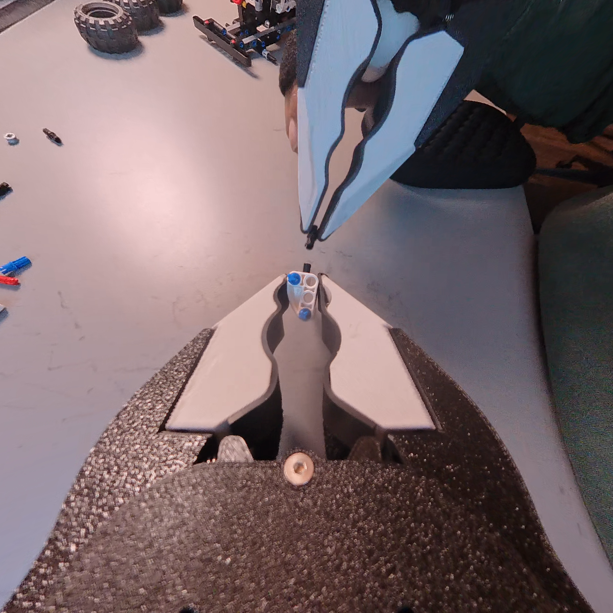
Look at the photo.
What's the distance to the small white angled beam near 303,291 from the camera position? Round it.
12 cm.
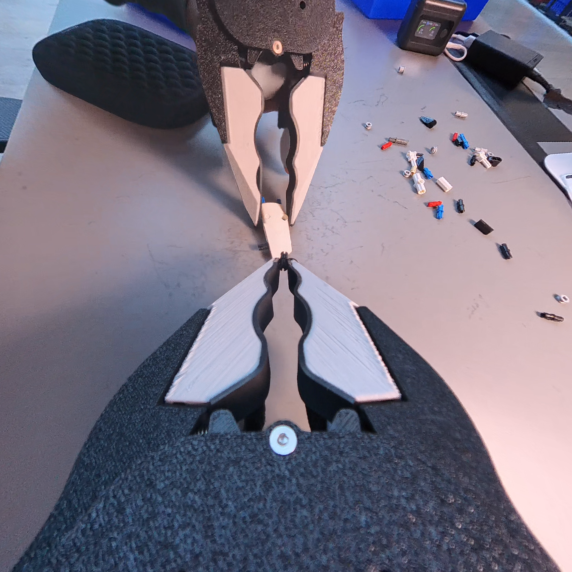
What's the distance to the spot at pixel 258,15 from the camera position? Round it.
14 cm.
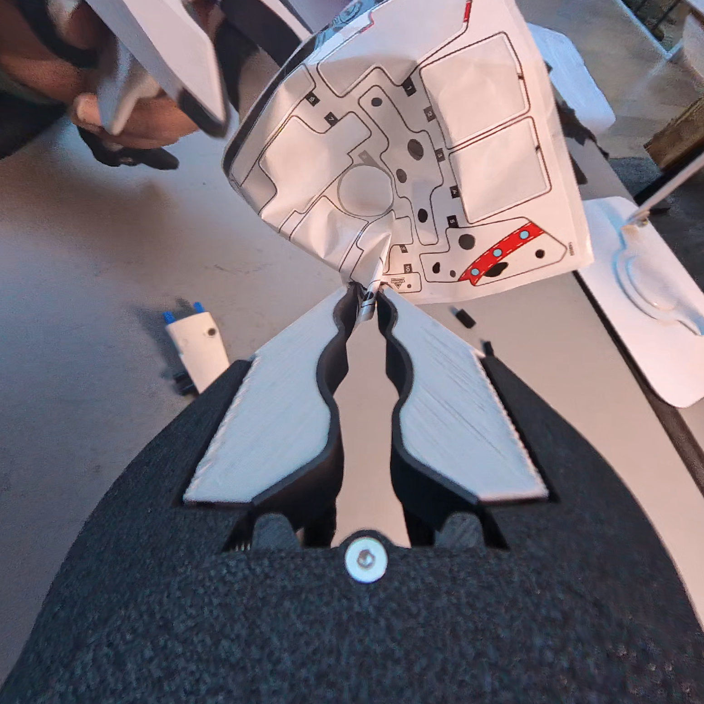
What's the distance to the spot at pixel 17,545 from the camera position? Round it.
17 cm.
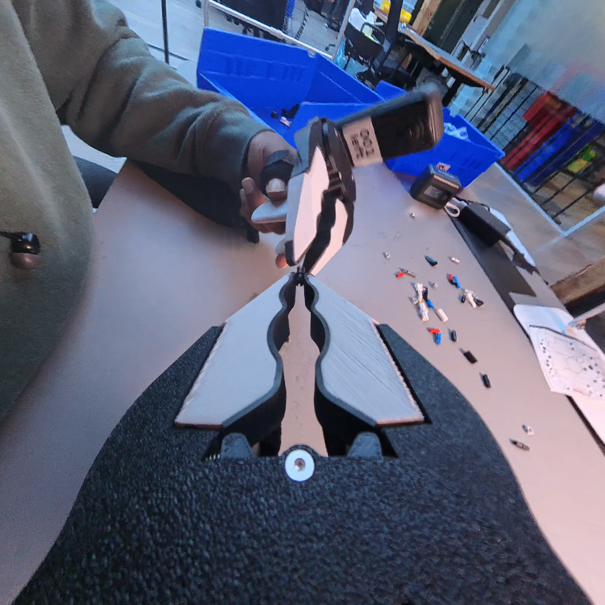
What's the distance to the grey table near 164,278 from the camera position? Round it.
24 cm.
